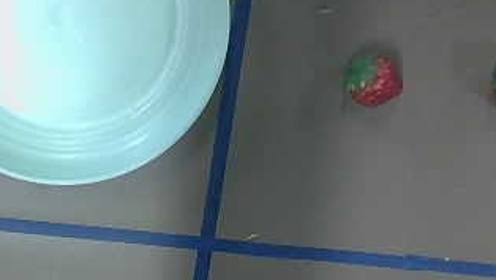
Question: In the real world, how wide is the red strawberry seen at [373, 73]? (in inches)
Answer: Approximately 1.2 inches.

Question: what is distance of the red strawberry seen at [373, 73] to the camera
(in inches)
Answer: Approximately 17.2 inches.

